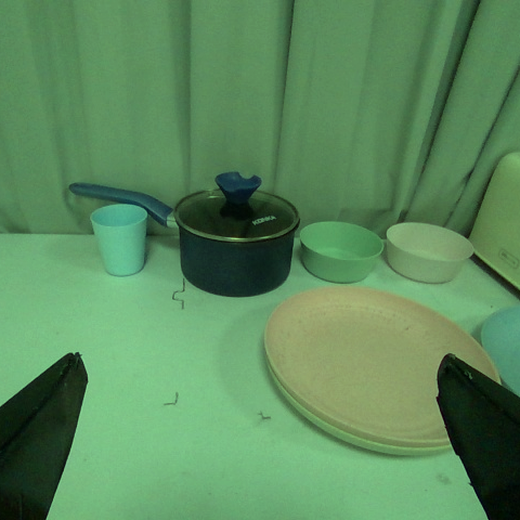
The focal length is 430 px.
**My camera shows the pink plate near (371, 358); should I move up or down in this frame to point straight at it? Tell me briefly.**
In the picture, down.

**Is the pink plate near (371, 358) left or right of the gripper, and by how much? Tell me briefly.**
Maybe 16.2 centimeters to the right.

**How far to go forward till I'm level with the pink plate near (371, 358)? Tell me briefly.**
About 27.5 centimeters.

